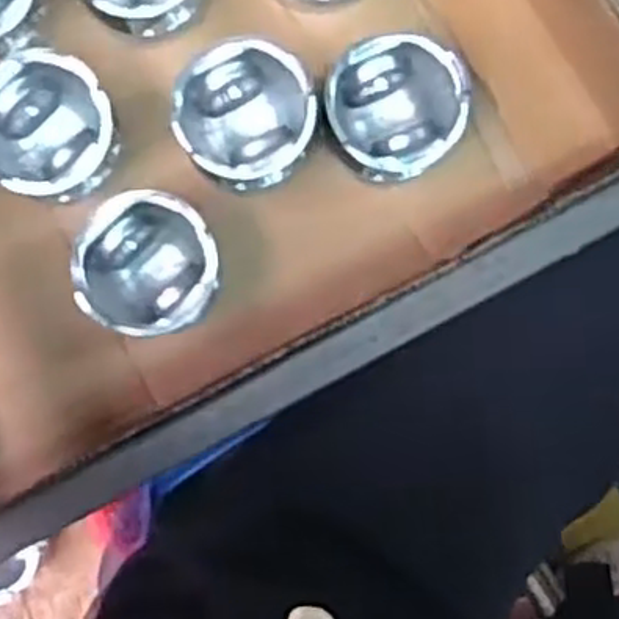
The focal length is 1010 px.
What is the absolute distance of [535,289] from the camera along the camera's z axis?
59.4 cm

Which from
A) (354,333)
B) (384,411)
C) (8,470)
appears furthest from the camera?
(8,470)

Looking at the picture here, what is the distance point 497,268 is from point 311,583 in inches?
7.87

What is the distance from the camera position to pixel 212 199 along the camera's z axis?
2.139ft

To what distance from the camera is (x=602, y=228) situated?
480 millimetres

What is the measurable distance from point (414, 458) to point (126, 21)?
309 millimetres

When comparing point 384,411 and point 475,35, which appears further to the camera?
point 475,35

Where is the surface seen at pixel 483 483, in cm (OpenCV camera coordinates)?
(10.1, 10.0, 58.6)

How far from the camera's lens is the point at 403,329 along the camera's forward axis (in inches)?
18.89

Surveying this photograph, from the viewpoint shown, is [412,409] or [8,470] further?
[8,470]

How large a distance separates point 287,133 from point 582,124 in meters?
0.20

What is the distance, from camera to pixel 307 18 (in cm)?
67.5

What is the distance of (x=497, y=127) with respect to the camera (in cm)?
65.6

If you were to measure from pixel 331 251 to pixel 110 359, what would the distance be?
0.528 feet

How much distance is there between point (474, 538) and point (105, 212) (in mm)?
284

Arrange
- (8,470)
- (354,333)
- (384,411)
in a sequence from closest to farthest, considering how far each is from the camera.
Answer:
(354,333)
(384,411)
(8,470)

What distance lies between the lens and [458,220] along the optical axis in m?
0.67

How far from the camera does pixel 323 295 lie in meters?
0.67

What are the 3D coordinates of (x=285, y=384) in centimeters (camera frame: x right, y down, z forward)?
(-1.1, 3.5, 47.5)

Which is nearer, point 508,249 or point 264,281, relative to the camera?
point 508,249

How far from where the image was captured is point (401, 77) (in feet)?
2.04

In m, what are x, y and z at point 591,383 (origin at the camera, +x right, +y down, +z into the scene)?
(0.178, 0.046, 0.639)

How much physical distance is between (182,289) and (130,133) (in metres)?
0.12
